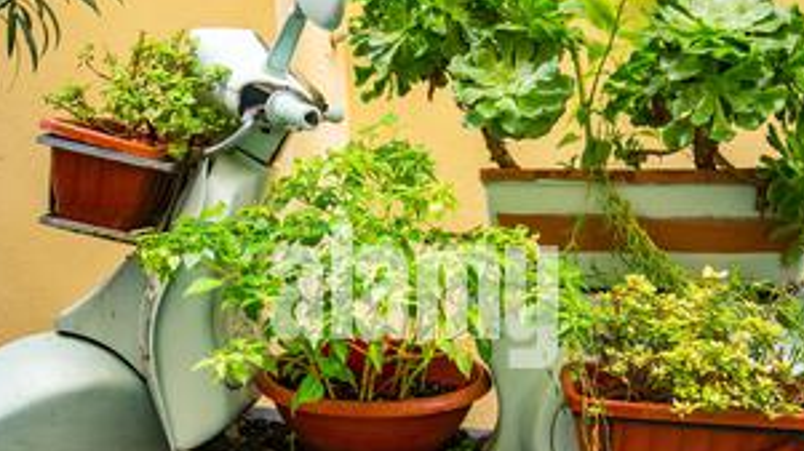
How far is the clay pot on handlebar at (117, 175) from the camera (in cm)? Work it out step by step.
Edges: (38, 138), (179, 178)
Actual size ~ 31.6 cm
Size in pixels = sqrt((179 - 38)**2 + (178 - 138)**2) = 147 px
Focal length ~ 1280 px
Distance from the camera = focal length * actual size / size in pixels = 1280 * 31.6 / 147 = 275.2 cm
